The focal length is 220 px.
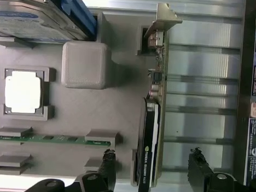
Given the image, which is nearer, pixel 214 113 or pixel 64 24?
pixel 64 24

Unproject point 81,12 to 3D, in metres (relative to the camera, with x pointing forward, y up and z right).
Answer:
(0.185, 0.071, -0.039)

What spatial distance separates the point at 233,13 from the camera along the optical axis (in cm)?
26.4

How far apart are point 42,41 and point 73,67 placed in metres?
0.149

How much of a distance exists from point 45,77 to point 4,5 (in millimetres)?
131

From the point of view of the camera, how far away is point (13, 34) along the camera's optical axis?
0.232 m

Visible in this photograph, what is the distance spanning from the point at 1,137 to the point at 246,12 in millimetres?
327

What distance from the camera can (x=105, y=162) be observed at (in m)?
0.138

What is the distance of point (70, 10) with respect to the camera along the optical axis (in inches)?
6.30

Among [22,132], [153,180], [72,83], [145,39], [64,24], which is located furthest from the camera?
[22,132]

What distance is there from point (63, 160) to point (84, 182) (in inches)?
7.54

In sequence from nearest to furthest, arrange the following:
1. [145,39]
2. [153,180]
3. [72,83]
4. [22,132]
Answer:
[72,83], [153,180], [145,39], [22,132]

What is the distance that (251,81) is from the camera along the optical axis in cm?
25.1

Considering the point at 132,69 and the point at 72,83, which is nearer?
the point at 72,83

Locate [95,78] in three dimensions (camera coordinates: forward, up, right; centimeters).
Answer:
(13.3, 1.1, -1.9)

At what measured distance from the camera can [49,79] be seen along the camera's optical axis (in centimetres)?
26.7

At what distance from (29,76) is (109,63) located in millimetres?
164

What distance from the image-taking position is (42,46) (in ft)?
0.898

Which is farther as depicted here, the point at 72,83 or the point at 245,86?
the point at 245,86

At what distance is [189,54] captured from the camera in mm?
272

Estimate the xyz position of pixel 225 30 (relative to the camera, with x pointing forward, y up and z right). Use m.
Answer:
(0.266, 0.084, 0.125)

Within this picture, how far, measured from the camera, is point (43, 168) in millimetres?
282

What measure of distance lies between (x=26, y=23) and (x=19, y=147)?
0.552 ft
